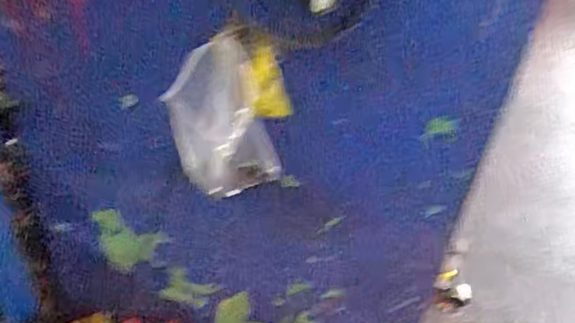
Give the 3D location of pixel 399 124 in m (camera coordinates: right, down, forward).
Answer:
(0.208, -0.068, 1.051)

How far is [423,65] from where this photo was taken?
939mm

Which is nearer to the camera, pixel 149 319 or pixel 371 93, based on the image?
pixel 371 93

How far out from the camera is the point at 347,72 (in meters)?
0.95

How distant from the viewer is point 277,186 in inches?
46.93

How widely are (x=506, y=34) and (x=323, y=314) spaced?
794 millimetres

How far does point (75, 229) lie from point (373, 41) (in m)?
0.91

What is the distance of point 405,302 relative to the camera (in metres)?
1.37

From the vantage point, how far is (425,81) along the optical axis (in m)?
0.96

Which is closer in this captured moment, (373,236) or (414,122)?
(414,122)

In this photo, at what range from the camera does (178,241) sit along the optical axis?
4.347ft

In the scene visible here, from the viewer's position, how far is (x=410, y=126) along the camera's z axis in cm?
104.3

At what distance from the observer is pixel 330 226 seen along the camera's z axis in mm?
1250

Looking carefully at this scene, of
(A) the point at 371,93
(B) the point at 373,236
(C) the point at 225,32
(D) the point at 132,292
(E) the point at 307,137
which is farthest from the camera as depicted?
(D) the point at 132,292

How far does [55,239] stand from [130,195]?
0.924ft

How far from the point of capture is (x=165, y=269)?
1371mm

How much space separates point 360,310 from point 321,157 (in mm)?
492

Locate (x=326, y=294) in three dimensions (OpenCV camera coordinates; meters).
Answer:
(0.097, 0.338, 1.382)

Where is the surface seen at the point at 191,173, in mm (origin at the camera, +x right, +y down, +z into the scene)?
(-192, 24, 1080)

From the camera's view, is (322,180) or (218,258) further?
(218,258)

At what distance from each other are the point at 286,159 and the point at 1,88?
2.049 feet

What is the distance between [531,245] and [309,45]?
158.4cm

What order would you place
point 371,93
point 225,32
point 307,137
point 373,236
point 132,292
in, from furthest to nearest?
1. point 132,292
2. point 373,236
3. point 307,137
4. point 371,93
5. point 225,32
